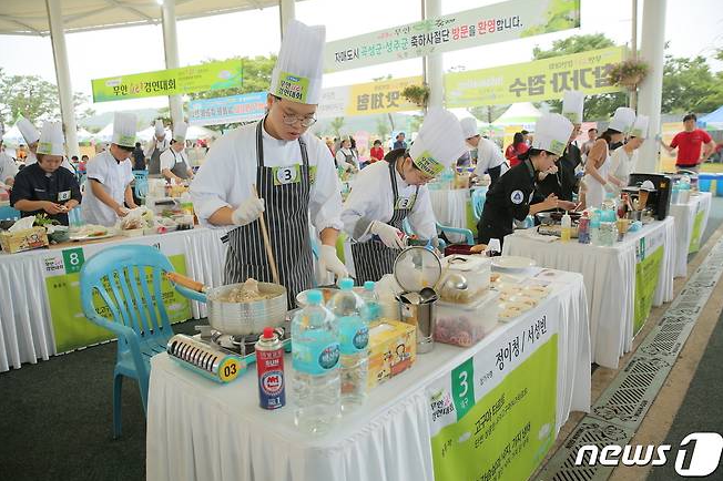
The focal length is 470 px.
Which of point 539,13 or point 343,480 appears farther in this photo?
point 539,13

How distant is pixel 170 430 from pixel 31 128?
5471 mm

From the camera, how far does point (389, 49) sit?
9.37 m

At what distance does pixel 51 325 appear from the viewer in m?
3.24

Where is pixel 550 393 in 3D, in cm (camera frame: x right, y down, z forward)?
(80, 65, 199)

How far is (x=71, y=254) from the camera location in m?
3.25

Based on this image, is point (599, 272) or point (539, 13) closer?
point (599, 272)

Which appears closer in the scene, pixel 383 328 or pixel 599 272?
pixel 383 328

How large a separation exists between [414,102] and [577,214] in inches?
284

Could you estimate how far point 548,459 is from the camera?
2.07 m

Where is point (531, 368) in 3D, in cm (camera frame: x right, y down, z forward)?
(64, 48, 177)

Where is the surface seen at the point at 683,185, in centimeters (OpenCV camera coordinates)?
(326, -55, 473)

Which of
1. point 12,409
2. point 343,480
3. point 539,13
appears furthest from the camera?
point 539,13

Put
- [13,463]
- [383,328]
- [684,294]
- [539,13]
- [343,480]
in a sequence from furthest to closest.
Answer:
1. [539,13]
2. [684,294]
3. [13,463]
4. [383,328]
5. [343,480]

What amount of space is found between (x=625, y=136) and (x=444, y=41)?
14.8ft

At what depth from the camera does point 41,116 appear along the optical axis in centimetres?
1337

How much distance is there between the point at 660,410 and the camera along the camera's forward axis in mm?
2414

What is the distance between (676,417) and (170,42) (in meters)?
13.3

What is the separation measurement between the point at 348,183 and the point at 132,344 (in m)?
4.90

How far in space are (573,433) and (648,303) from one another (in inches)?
69.7

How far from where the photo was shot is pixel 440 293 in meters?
1.48

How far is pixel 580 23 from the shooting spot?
22.6 feet

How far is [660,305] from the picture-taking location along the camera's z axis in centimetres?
394
